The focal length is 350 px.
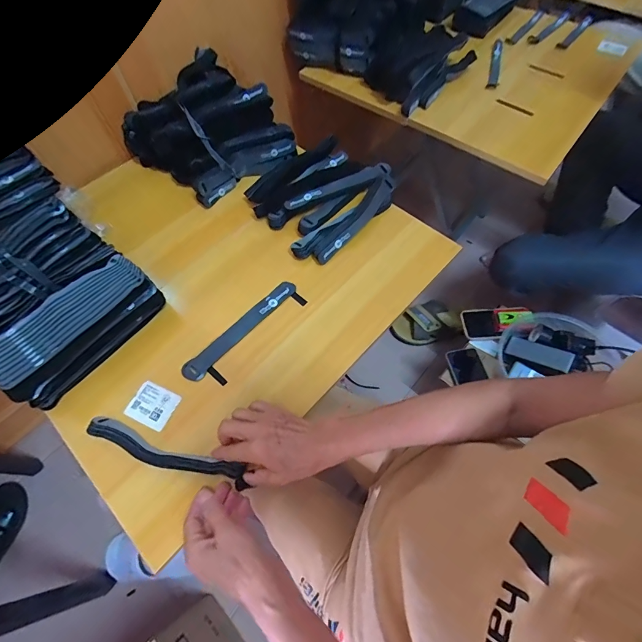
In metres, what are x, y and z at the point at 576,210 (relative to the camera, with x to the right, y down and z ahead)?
(0.844, -0.367, 1.145)

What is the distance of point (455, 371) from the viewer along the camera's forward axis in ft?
2.603

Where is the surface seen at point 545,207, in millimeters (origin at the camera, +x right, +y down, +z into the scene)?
(760, -385, 1169)

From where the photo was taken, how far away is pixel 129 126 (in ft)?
2.016

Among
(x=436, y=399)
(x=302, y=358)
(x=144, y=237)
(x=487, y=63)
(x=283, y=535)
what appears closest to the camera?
(x=436, y=399)

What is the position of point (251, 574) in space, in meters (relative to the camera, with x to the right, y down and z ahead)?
(-0.059, 0.215, 0.294)

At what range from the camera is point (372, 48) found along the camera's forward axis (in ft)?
2.353

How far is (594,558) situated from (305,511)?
0.361m

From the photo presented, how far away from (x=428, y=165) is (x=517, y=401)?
0.914 m

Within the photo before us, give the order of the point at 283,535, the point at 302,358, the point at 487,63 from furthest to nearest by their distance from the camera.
the point at 487,63 → the point at 302,358 → the point at 283,535

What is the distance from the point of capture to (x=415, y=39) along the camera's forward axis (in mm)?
773

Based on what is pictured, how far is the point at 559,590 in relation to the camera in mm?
178

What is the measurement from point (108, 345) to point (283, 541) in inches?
13.85

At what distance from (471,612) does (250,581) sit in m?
0.175

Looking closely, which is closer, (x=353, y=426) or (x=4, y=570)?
(x=353, y=426)

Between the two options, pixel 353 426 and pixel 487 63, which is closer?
pixel 353 426

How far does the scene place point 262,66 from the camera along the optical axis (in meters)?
0.834

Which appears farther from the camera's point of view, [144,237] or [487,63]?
[487,63]

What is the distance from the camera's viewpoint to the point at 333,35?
2.394 ft

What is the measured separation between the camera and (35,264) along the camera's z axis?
0.470m

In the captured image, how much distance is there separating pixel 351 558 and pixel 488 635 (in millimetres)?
245

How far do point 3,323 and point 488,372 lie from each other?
35.13 inches

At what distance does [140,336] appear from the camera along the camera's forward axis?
2.228 ft
